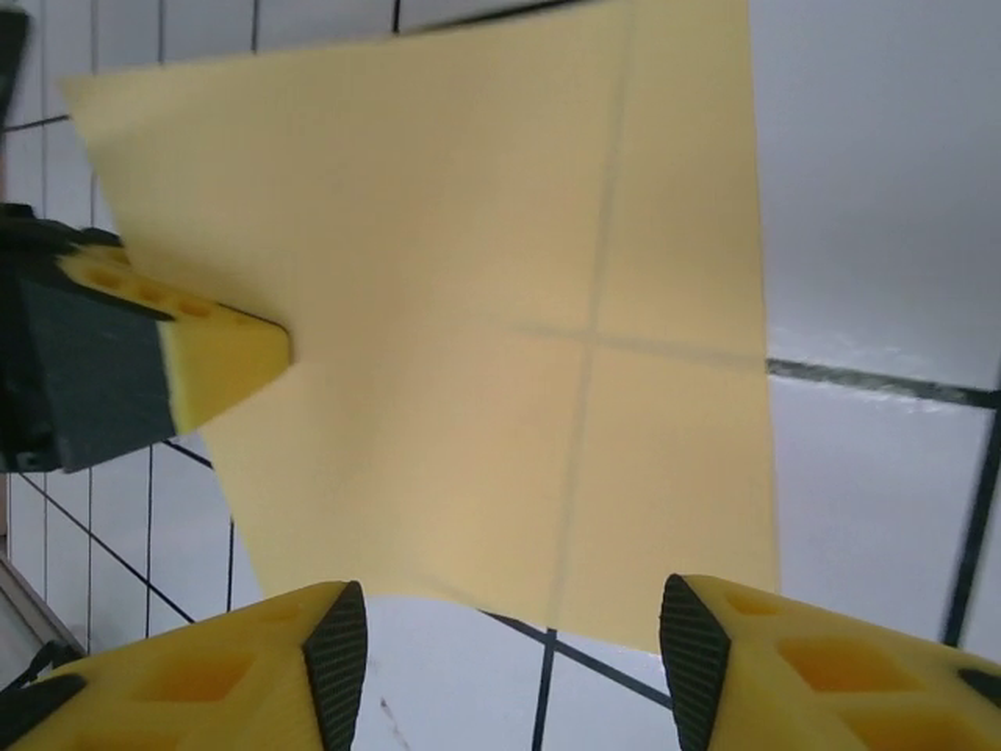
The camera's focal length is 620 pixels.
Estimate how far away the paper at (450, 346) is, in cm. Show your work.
True span ~ 21.1 cm
Edges: (404, 37), (489, 608)
Apparent span = sqrt((489 - 404)**2 + (608 - 37)**2) = 577 px
Distance = focal length * true span / apparent span = 620 * 21.1 / 577 = 22.7 cm
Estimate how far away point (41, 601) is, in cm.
54.0
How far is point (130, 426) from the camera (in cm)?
17.3
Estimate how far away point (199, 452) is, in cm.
34.6
